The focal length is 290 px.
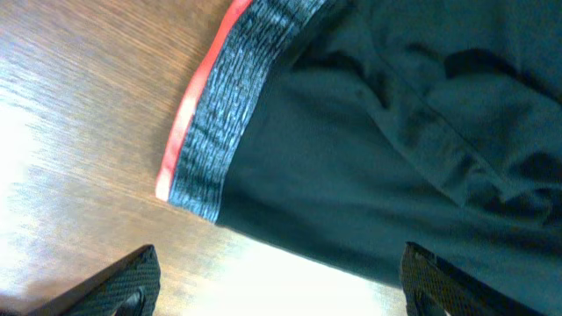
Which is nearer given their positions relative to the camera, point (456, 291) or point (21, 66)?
point (456, 291)

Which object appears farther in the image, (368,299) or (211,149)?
(368,299)

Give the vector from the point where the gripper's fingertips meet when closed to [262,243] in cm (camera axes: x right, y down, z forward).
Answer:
(-1.6, 3.9, 14.9)

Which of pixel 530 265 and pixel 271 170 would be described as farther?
pixel 530 265

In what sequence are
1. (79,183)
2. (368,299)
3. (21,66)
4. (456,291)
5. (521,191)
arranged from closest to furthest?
(456,291), (21,66), (79,183), (521,191), (368,299)

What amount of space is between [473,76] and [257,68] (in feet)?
0.546

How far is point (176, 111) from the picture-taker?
0.193 m

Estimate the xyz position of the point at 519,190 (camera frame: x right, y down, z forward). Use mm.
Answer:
(204, 28, 242)

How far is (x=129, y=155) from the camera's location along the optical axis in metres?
0.199

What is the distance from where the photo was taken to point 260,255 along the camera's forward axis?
248 millimetres

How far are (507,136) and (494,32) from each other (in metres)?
0.083

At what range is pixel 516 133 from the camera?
230mm

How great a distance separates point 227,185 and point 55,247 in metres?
0.140

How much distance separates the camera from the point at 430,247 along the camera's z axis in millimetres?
272

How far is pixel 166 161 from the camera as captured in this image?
7.39 inches

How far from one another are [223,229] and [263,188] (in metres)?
0.050

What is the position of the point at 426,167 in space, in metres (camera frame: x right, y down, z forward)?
(0.118, 0.007, 0.231)

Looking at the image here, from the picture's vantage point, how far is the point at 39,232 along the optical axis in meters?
0.208

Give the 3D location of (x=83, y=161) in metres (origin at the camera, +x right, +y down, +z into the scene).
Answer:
(-0.137, 0.002, 0.195)

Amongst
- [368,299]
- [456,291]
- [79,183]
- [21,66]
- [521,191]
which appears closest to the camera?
[456,291]

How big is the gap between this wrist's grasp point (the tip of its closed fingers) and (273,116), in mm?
117

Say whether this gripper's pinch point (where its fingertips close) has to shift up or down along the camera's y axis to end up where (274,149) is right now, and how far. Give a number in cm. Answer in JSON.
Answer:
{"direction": "up", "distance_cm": 4.0}

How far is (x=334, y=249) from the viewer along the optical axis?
25.5 cm

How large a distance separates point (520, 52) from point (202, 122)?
24.4 cm

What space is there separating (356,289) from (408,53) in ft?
0.720

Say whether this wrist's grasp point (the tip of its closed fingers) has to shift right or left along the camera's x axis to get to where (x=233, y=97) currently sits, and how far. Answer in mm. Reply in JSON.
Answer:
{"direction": "left", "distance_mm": 30}

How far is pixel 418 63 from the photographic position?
206 millimetres
